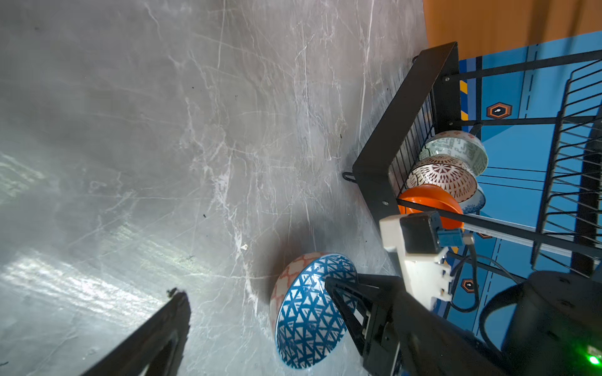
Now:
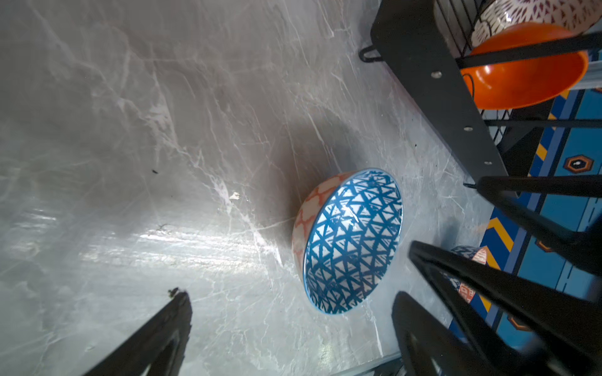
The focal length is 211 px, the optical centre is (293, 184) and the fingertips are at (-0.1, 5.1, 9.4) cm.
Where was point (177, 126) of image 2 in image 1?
[229, 190]
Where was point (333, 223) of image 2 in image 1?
[303, 291]
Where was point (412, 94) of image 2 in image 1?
[369, 206]
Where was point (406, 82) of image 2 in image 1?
[366, 198]
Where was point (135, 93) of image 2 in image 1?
[215, 164]
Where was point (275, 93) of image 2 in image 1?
[290, 184]
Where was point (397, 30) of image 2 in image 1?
[367, 173]
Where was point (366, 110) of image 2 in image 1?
[339, 208]
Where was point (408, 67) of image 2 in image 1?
[370, 194]
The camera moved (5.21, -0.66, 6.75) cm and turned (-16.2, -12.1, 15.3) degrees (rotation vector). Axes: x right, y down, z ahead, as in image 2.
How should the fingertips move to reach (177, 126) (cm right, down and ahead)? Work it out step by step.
Match in image 1: (229, 190)
Lens distortion: small
With the camera's turn undone = (229, 190) rotated by (16.2, 12.1, -15.3) degrees = (270, 141)
Disparity in x = 270 - 177 = 93 px
Pixels from centre = 270 - 293 = -23 px
Depth = (focal length * move right - pixels from centre * move ahead) / disparity = (211 * 5.21 - (-23) * 6.75) / 93 = (1099.31 - (-155.25)) / 93 = 1254.56 / 93 = 13.5 cm
Right of the camera: about -7.4 cm
Down from the camera: about -3.5 cm
From the fingertips = (right, down, depth) - fingertips = (-7.4, -3.5, 13.5) - (-0.1, 5.1, 9.4) = (-7.3, -8.6, 4.1) cm
Would closing now pinch that exact spot? no
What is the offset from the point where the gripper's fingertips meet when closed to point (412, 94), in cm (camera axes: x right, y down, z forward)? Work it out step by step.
Match in image 1: (369, 206)
Lens distortion: small, but non-square pixels can throw off triangulation
Depth: about 21.8 cm
Right of the camera: about 12.3 cm
Down from the camera: about -8.7 cm
From the fingertips = (right, down, depth) - fingertips = (12.3, -8.7, 21.8) - (-0.1, 5.1, 9.4) = (12.4, -13.8, 12.4) cm
Would closing now pinch that exact spot? no
